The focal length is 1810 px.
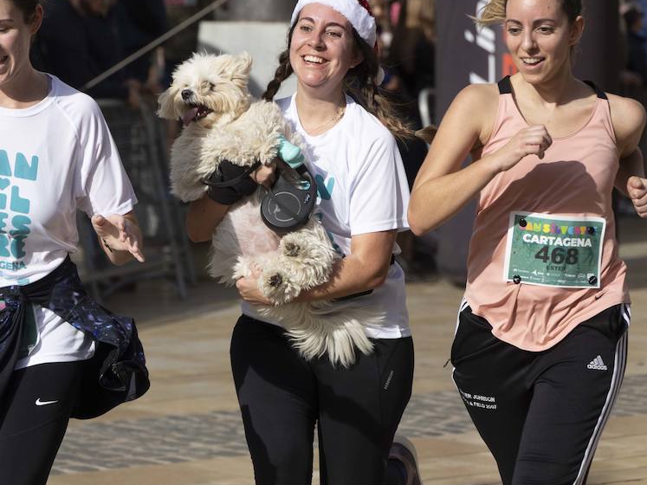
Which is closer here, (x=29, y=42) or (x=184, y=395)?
(x=29, y=42)

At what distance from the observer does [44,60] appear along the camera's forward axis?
35.3ft

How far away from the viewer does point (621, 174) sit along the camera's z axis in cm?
520

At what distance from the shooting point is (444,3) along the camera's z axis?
12.3 m

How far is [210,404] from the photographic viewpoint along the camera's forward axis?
29.2 feet

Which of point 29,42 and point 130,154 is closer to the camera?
point 29,42

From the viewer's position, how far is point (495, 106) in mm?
5032

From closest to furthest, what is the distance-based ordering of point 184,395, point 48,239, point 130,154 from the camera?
1. point 48,239
2. point 184,395
3. point 130,154

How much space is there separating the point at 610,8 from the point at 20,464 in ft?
27.5

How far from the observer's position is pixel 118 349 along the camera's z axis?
4729 millimetres

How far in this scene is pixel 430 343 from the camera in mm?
10636

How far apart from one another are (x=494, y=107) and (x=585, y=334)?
2.24 feet

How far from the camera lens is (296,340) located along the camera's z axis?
4962mm

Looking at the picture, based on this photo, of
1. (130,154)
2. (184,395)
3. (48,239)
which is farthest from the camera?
(130,154)

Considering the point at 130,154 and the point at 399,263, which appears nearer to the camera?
the point at 399,263

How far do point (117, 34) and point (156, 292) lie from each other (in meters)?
1.80

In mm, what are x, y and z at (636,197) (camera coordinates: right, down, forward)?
(857, -124, 4943)

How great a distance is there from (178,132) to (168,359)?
5.08 meters

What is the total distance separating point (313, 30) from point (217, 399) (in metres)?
4.26

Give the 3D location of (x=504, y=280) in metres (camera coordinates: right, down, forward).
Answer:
(0.50, 0.10, 4.96)

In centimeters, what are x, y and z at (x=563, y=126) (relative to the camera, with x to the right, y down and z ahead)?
(66, -32, 499)

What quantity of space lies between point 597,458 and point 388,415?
2857 mm

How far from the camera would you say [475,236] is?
5.06 meters
